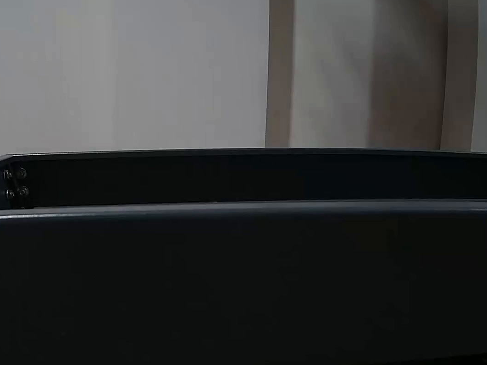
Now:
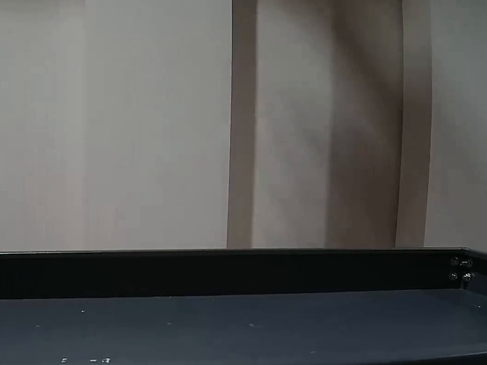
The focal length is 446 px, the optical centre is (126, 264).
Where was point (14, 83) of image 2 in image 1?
[36, 5]
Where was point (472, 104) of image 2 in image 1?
out of view
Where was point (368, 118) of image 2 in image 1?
[411, 40]
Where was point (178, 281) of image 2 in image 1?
[238, 184]
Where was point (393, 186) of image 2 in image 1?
[437, 112]
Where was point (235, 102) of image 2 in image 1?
[272, 20]
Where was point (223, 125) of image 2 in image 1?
[261, 42]
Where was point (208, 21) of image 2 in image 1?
out of view
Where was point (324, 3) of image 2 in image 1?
out of view
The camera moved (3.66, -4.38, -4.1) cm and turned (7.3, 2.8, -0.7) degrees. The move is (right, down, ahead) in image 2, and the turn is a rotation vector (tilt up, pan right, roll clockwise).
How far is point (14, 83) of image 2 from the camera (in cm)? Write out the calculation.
Match in image 1: (36, 5)
Lens distortion: too large to triangulate
Depth: about 161.9 cm
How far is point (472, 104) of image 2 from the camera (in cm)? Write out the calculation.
Match in image 1: out of view, so can't triangulate
Depth: about 154.0 cm
